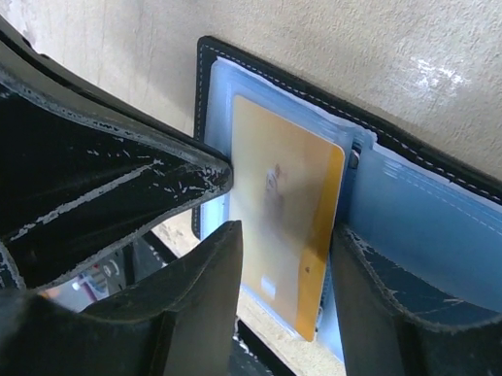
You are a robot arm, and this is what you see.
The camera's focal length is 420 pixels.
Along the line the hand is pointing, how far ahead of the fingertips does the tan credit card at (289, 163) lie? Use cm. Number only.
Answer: 1.8
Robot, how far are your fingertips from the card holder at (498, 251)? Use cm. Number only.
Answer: 6.9
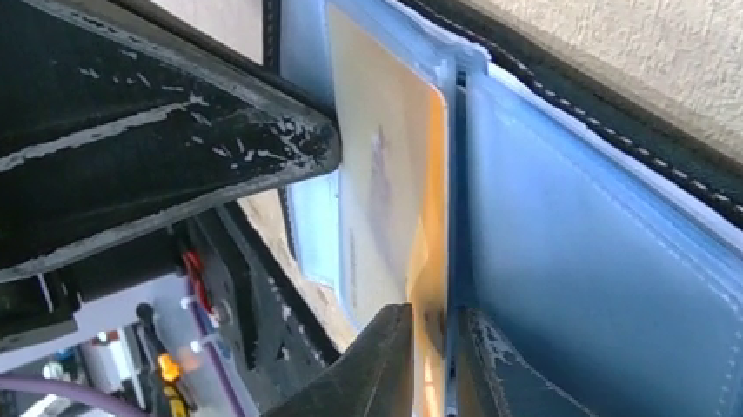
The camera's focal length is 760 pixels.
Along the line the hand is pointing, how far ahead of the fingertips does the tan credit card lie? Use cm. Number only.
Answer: 3.1
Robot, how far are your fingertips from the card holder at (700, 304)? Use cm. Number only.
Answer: 6.7
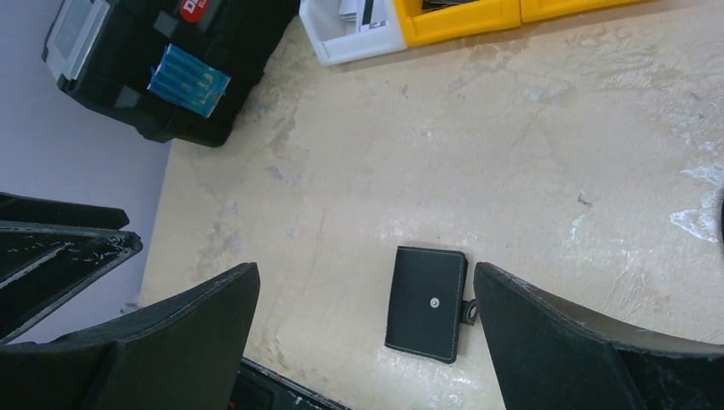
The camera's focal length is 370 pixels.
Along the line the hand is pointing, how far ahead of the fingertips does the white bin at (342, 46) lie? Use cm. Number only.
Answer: 36.5
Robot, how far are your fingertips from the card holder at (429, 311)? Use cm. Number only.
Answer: 23.8
